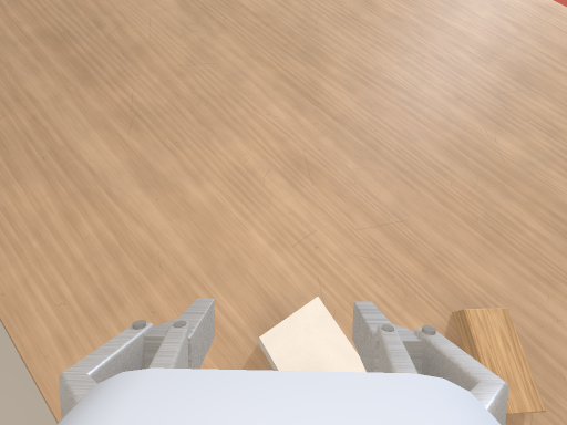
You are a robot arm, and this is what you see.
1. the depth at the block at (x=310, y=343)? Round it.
8 in.
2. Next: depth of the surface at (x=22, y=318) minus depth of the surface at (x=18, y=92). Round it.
-5 in.
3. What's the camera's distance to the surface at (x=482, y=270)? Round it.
13 in.
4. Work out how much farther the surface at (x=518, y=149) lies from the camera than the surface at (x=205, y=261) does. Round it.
4 in.
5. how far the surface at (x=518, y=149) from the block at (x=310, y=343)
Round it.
16 in.
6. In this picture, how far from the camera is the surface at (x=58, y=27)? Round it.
18 in.
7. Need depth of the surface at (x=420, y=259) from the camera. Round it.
13 in.
